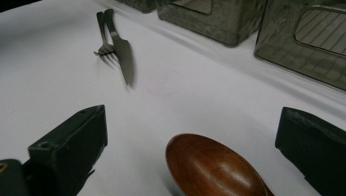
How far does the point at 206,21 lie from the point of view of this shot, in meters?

about 0.219 meters

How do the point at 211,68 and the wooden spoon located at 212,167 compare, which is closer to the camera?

the wooden spoon located at 212,167

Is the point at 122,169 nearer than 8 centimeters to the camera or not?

no

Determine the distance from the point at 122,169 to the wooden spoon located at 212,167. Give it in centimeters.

about 6.6 centimeters

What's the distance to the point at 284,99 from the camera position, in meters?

about 0.152 meters

